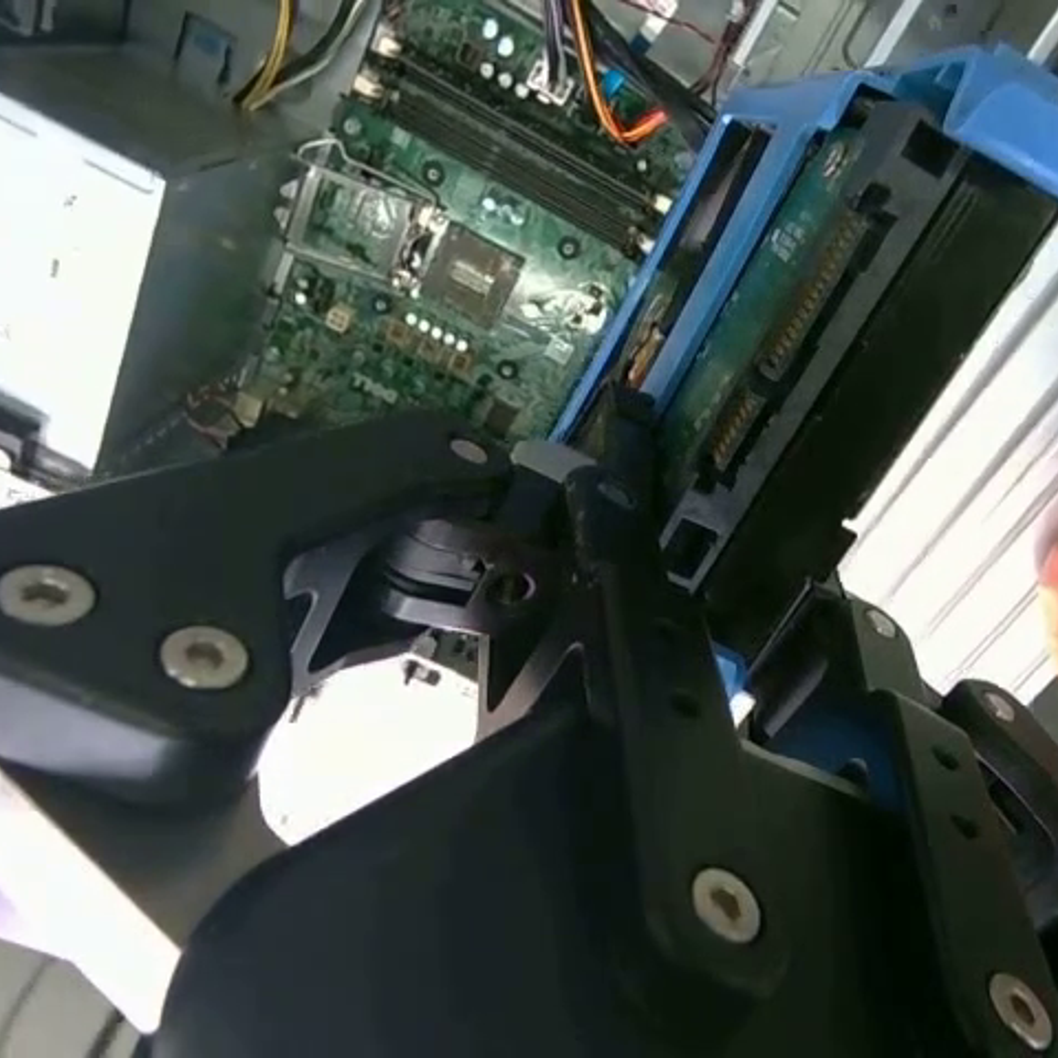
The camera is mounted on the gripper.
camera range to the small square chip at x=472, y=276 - 45.4 cm
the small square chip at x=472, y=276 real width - 4.3 cm
